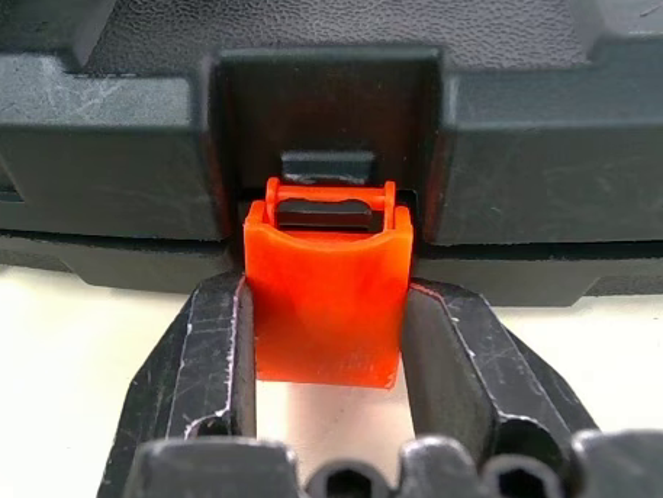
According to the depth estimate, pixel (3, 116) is 8.0 cm from the camera.
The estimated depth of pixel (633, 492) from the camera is 4.9 cm.
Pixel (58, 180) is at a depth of 8.8 cm.
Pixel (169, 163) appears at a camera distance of 8.3 cm.
